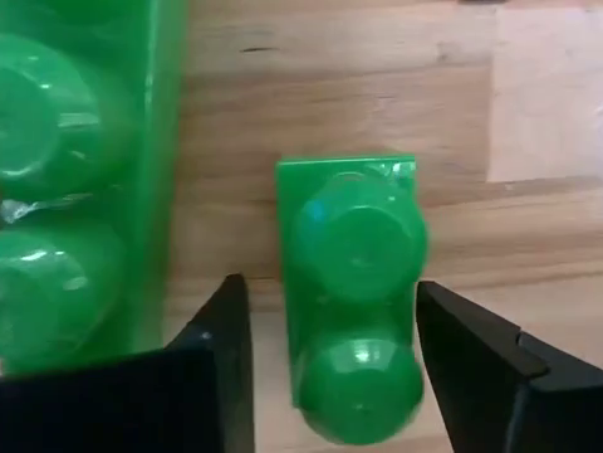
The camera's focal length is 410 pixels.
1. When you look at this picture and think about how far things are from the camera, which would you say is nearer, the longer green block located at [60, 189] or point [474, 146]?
The longer green block located at [60, 189] is closer.
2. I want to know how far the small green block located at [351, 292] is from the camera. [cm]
The small green block located at [351, 292] sits about 7.6 cm away.
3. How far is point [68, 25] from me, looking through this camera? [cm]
Close to 7.2 cm.
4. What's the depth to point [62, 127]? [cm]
Close to 6.5 cm.
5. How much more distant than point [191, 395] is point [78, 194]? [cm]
By about 2.5 cm.
